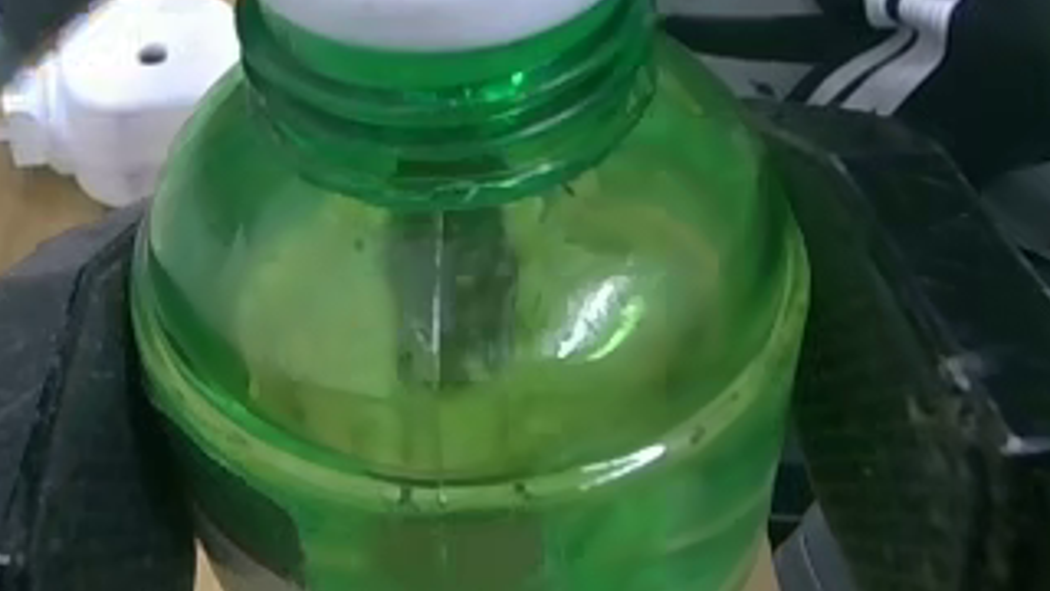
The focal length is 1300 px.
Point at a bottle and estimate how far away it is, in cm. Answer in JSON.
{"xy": [470, 280], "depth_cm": 7.0}
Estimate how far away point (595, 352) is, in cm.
7.1
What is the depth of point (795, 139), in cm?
8.5
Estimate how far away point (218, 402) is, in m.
0.076
